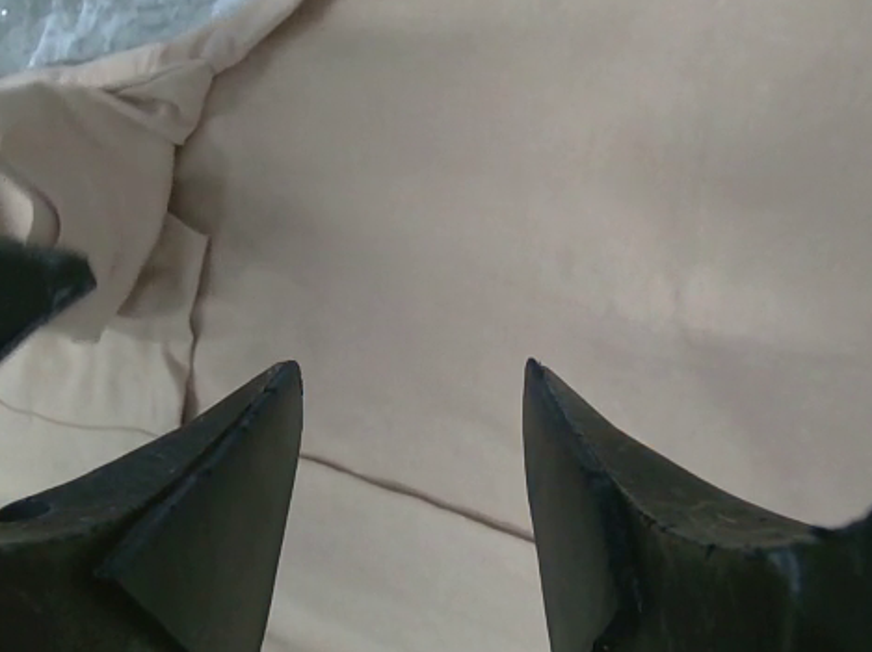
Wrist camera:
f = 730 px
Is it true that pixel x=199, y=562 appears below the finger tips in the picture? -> Yes
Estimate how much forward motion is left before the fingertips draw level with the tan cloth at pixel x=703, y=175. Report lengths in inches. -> Around 3.6 inches
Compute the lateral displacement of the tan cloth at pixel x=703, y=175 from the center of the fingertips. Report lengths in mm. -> Right by 87 millimetres
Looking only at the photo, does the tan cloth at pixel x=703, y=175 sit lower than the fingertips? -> No
